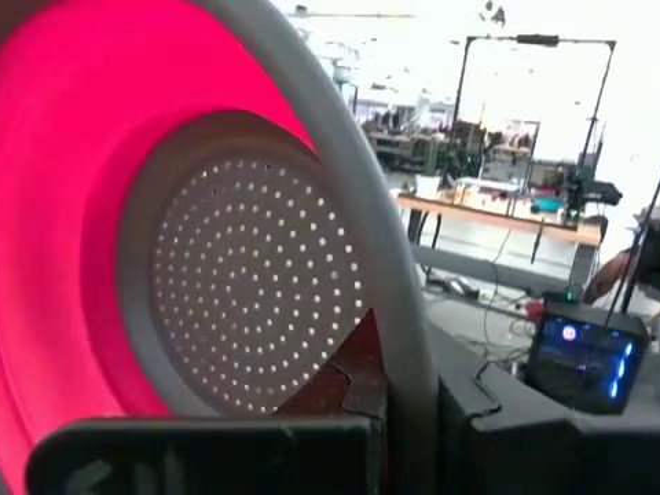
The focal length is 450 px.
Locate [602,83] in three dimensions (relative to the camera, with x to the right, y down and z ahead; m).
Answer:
(2.279, -1.371, 3.590)

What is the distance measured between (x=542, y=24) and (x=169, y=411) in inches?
177.20

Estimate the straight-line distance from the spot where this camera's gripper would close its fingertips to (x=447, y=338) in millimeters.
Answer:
27

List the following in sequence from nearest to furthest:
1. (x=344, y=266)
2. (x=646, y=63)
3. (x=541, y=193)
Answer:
(x=344, y=266) → (x=541, y=193) → (x=646, y=63)

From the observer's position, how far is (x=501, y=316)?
2820mm

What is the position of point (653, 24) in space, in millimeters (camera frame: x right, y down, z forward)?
(2525, -1742, 3333)

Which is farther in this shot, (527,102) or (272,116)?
(527,102)

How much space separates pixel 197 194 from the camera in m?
0.17

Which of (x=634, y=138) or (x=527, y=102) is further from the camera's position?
(x=527, y=102)

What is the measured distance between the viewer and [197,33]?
12.8 centimetres

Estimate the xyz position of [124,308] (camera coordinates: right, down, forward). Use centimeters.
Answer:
(-8.6, 2.6, 18.9)

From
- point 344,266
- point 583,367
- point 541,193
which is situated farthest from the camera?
point 541,193

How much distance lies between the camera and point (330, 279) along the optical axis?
0.474ft

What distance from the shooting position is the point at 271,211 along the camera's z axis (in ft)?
0.50

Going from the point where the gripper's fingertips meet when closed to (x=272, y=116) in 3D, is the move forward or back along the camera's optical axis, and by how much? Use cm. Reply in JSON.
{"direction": "forward", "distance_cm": 3.4}

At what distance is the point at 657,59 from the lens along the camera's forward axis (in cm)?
335.3

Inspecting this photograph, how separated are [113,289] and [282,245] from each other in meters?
0.09

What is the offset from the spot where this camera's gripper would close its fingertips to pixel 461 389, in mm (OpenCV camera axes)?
(5, 2, -45)

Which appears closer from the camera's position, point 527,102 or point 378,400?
point 378,400

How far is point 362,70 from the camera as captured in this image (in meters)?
4.63

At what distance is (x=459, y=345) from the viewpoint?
0.08m

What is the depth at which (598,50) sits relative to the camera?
355.9 cm

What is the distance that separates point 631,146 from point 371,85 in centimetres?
245.7

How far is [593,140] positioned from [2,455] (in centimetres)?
433.8

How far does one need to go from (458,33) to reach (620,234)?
2.39 m

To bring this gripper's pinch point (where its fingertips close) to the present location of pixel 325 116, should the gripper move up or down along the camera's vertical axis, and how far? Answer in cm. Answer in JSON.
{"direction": "up", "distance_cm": 4.1}

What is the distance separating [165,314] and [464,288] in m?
3.06
